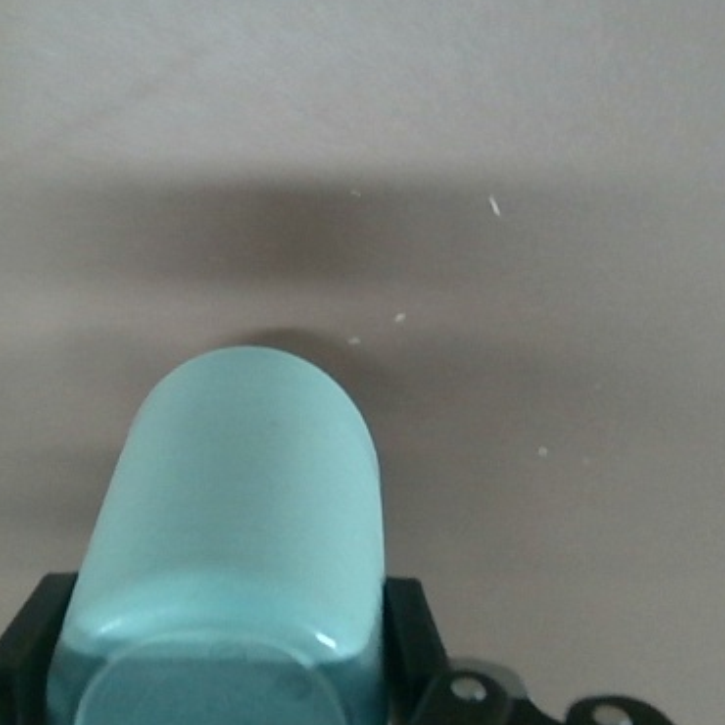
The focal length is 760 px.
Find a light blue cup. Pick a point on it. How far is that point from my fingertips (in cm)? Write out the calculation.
Where the fingertips would meet: pixel (237, 614), depth ≈ 16.4 cm
Light blue cup: pixel (214, 676), depth ≈ 11.8 cm
Ahead = object depth - fingertip depth = 11.8 - 16.4 = -4.6 cm
Right of the fingertips ≈ -0.1 cm
Down from the fingertips ≈ -0.7 cm
Straight-line distance = √(ahead² + right² + down²) = √((-4.6)² + (-0.1)² + (-0.7)²) = 4.7 cm
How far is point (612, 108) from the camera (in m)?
0.208
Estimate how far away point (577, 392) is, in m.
0.231
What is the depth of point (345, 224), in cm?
21.8
